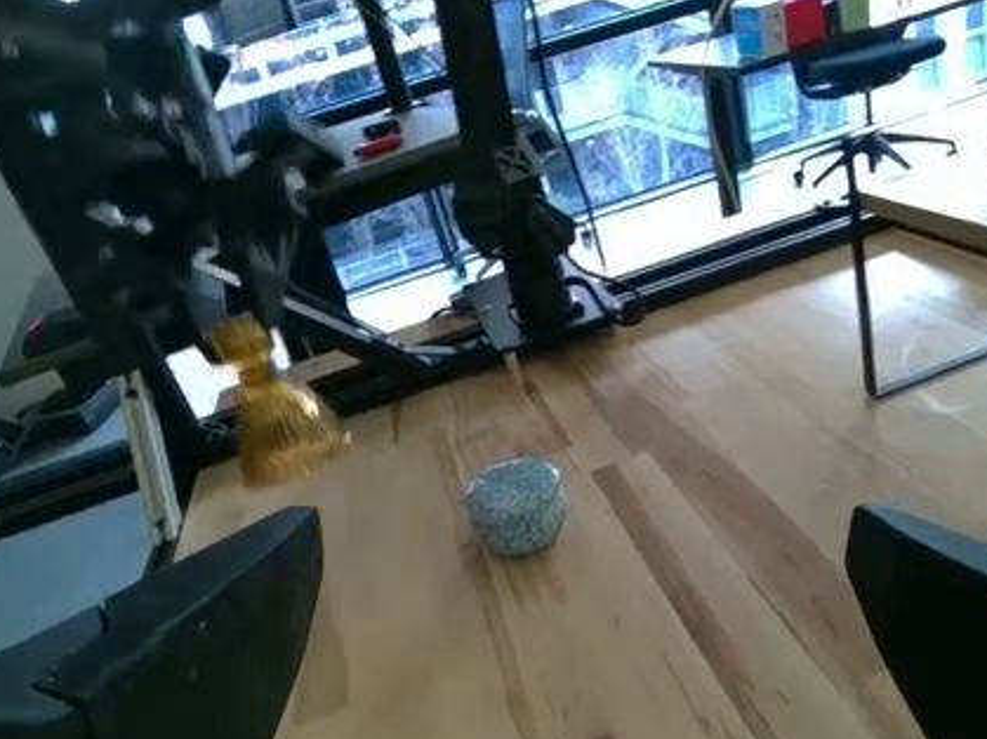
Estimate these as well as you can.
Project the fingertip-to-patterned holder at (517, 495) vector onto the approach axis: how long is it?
Roughly 12.9 in.
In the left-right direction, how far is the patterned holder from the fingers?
Left 0.7 in.
